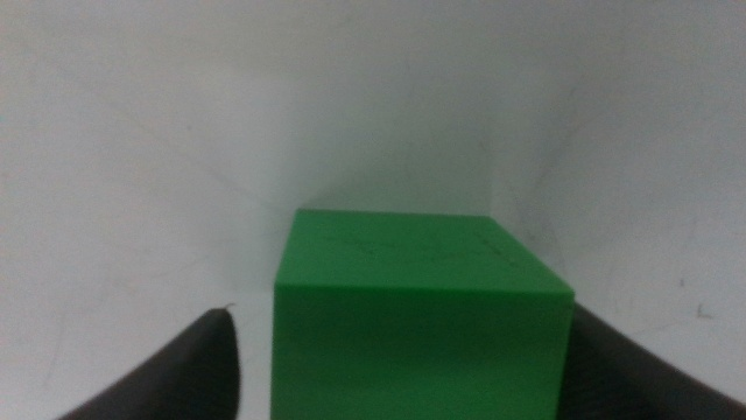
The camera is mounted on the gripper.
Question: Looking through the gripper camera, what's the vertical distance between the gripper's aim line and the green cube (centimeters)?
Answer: 1.9cm up

